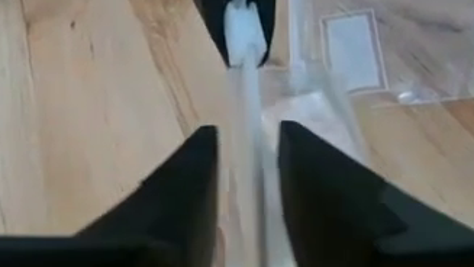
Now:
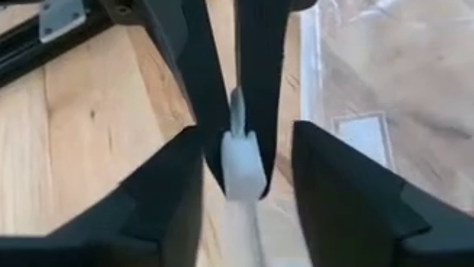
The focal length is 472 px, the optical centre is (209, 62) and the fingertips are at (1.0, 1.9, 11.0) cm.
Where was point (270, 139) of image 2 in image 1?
[269, 12]
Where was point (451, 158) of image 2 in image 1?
[440, 52]
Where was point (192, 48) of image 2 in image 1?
out of view
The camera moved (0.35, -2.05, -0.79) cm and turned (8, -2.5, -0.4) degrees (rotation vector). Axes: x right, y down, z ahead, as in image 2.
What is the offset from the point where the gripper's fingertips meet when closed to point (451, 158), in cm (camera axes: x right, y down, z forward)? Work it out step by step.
In image 1: (440, 52)
Lens distortion: small
Without the rotation = (440, 52) rotated by (-8, 2.5, 0.4) degrees = (468, 120)
Parallax in y = 120 - 158 = -38 px
Pixels from centre = 120 - 62 = 58 px
Depth = (focal length × move down - pixels from centre × move ahead) / parallax = (472 × (-2.05) - 58 × (-0.79)) / (-38) = (-967.6 - (-45.82)) / (-38) = -921.78 / (-38) = 24.3 cm
Right of the camera ≈ 12.6 cm
Down from the camera ≈ 5.0 cm
From the fingertips = (right, down, depth) - fingertips = (12.6, 5.0, 24.3) - (1.0, 1.9, 11.0) = (11.6, 3.1, 13.3) cm
Between the fingers? no
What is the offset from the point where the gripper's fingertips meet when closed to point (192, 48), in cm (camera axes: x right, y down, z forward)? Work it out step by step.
In image 1: out of view, so can't triangulate
Depth ≈ 13.6 cm
Right of the camera = (x - centre x) × depth / focal length = (192 - 209) × 13.6 / 472 = -0.5 cm
Down from the camera = (y - centre y) × depth / focal length = (48 - 62) × 13.6 / 472 = -0.4 cm
From the fingertips = (right, down, depth) - fingertips = (-0.5, -0.4, 13.6) - (1.0, 1.9, 11.0) = (-1.5, -2.3, 2.6) cm
Between the fingers? no
